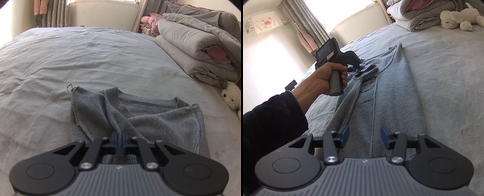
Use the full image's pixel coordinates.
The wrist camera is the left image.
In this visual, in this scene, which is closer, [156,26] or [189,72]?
[189,72]

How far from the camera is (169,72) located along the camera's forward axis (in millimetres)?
396

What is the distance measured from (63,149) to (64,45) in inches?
21.02

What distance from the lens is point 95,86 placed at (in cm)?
25.5

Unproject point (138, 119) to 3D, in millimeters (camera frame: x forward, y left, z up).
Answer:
(191, -35, -23)

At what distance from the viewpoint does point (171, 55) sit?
572mm

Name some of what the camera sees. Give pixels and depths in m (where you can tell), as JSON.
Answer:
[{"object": "grey bedsheet", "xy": [90, 60], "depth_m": 0.348}, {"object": "grey knit sweater", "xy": [158, 125], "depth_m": 0.191}, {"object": "folded grey duvet", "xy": [196, 45], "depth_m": 0.348}, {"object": "white plush toy", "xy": [231, 96]}]

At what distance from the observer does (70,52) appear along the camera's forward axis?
1.239ft

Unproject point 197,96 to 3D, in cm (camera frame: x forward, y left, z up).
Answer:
(32.0, -27.2, 3.4)

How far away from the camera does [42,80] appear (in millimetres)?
240

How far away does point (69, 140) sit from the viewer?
155 mm

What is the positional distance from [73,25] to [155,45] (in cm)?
190.0

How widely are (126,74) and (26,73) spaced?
32.0cm

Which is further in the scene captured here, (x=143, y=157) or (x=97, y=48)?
(x=97, y=48)

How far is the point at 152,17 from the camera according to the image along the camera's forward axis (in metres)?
1.262

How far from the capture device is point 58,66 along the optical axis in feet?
0.967

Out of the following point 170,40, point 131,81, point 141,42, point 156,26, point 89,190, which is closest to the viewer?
point 89,190

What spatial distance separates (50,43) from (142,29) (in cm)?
171.0
